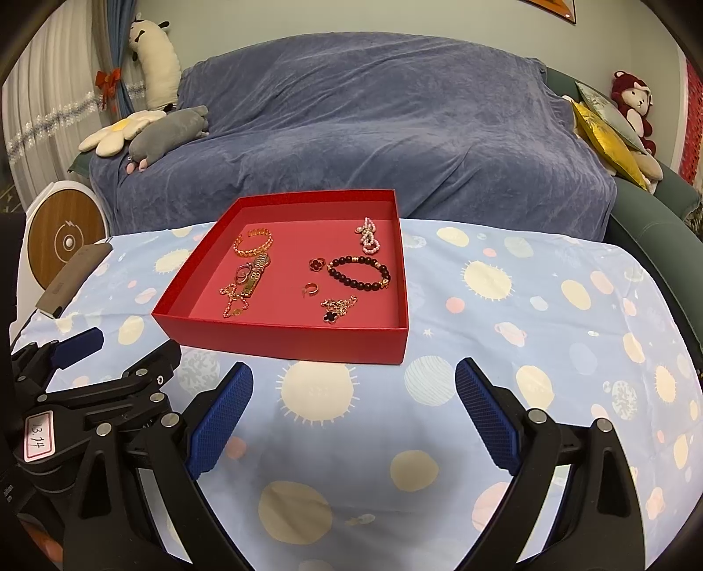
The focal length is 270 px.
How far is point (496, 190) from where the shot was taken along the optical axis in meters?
0.711

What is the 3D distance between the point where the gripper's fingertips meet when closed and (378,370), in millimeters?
104

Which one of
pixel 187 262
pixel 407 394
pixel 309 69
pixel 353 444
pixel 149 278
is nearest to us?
pixel 353 444

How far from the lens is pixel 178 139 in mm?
904

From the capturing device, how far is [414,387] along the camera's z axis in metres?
0.210

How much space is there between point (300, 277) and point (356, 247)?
84 millimetres

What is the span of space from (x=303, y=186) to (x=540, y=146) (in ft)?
2.942

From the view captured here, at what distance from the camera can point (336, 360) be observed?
225 mm

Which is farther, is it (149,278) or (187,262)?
(149,278)

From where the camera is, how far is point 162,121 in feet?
2.732

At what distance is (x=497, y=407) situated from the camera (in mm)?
69

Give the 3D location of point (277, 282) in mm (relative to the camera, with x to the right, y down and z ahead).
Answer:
(-86, -4, 308)

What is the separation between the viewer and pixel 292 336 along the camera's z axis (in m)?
0.204

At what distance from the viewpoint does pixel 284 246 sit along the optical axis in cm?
35.8

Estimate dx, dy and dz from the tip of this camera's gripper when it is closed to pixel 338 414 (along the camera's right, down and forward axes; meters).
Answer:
(-0.011, 0.065, 0.067)

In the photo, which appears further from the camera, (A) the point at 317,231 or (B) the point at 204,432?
(A) the point at 317,231

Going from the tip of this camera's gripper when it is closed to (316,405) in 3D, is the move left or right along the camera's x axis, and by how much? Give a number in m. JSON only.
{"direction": "left", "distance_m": 0.030}

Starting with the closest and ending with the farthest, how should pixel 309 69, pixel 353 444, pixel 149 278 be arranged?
pixel 353 444 → pixel 149 278 → pixel 309 69

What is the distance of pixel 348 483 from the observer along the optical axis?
15.5 cm

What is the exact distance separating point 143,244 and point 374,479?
510 mm

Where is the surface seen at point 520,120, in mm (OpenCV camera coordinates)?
(730, -715, 837)

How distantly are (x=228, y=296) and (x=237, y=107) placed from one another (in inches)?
48.99

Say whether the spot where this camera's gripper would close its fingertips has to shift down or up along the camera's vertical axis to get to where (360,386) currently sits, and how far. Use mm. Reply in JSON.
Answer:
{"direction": "down", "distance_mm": 48}

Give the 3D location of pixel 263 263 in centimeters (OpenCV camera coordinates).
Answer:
(-10.9, -2.7, 32.3)

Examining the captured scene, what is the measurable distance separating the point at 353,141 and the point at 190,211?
622 mm

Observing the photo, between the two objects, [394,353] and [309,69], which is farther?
[309,69]

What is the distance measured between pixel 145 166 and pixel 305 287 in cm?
109.3
